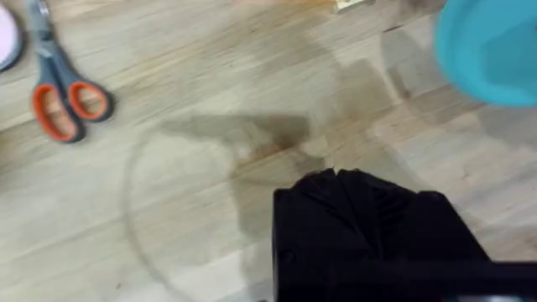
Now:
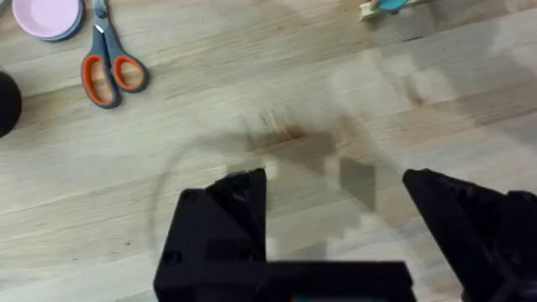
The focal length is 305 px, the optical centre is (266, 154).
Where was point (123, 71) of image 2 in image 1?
[82, 99]
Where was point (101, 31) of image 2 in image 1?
[48, 56]
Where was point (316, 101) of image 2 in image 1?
[302, 107]
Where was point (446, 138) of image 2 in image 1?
[437, 129]
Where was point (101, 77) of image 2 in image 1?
[57, 109]
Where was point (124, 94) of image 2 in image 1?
[88, 124]
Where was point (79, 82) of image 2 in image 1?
[31, 118]
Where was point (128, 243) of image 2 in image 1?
[118, 286]
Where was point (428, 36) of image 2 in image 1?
[409, 23]
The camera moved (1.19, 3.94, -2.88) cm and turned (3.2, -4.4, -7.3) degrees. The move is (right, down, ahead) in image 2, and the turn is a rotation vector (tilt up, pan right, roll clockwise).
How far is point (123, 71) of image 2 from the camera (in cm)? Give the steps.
Same point in image 1: (82, 99)
Lens distortion: small
Without the rotation = (82, 99) rotated by (-3.2, 4.4, 7.3) degrees = (121, 98)
Shift in y = 98 − 71 = 27 px
Pixels from centre = 98 − 154 = -56 px
Depth = (focal length × move down − pixels from centre × move ahead) ÷ shift = (305 × 3.94 − (-56) × (-2.88)) ÷ 27 = (1201.7 − 161.28) ÷ 27 = 1040.42 ÷ 27 = 38.5 cm
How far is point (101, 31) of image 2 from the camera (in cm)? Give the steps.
Same point in image 1: (48, 56)
Lens distortion: small
Without the rotation = (48, 56) rotated by (-3.2, 4.4, 7.3) degrees = (97, 55)
Shift in y = 55 − 31 = 24 px
Pixels from centre = 55 − 154 = -99 px
Depth = (focal length × move down − pixels from centre × move ahead) ÷ shift = (305 × 3.94 − (-99) × (-2.88)) ÷ 24 = (1201.7 − 285.12) ÷ 24 = 916.58 ÷ 24 = 38.2 cm
